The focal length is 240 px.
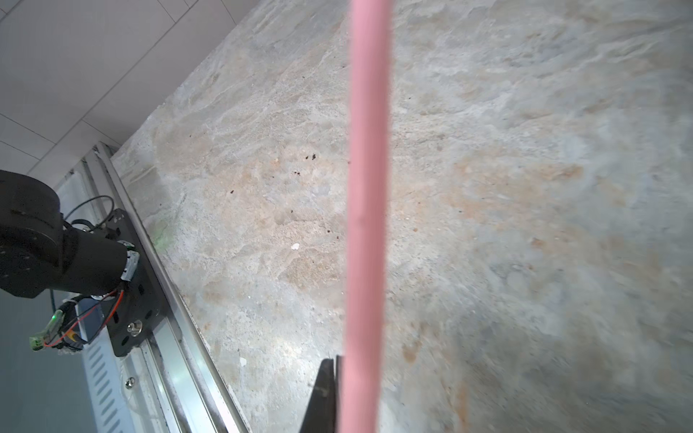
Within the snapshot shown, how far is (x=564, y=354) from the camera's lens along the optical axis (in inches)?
6.16

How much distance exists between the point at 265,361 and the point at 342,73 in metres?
0.326

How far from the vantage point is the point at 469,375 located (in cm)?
16.9

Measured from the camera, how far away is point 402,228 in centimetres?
22.0

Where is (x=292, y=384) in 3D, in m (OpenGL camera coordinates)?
(-0.034, -0.119, -0.205)

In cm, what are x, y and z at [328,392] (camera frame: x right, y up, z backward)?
(-0.2, -4.5, -7.4)

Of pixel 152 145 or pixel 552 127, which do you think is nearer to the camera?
pixel 552 127

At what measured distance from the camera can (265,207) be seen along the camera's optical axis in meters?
0.282

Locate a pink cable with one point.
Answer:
(365, 187)

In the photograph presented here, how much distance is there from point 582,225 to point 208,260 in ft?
1.130

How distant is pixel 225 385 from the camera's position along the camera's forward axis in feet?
0.738

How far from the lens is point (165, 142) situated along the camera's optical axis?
0.400 m

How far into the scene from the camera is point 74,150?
457mm

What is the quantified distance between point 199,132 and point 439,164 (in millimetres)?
353

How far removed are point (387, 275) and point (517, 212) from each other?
0.113 metres

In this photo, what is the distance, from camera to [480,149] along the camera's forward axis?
22.2 cm

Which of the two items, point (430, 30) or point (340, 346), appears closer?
point (340, 346)

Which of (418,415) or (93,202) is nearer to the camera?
(418,415)
